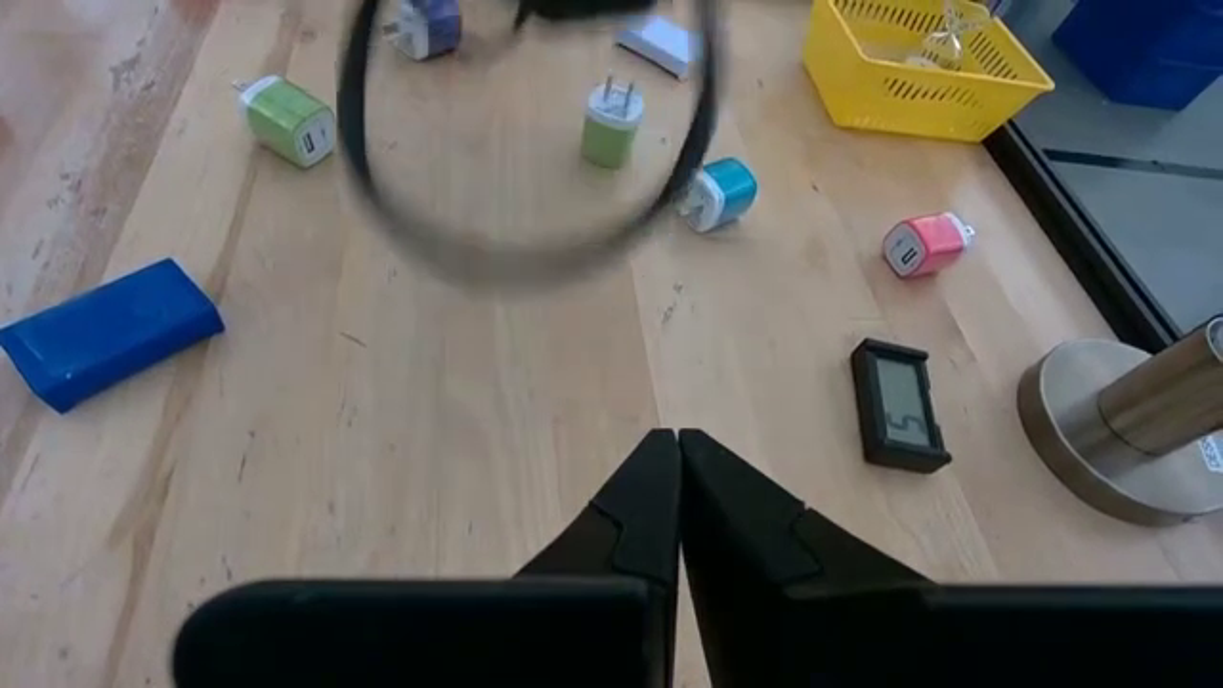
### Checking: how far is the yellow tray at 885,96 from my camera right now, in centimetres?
42.2 centimetres

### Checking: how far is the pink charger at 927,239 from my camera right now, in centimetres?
34.4 centimetres

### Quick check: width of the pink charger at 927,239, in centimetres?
3.1 centimetres

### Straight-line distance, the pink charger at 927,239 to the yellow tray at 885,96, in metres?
0.137 metres

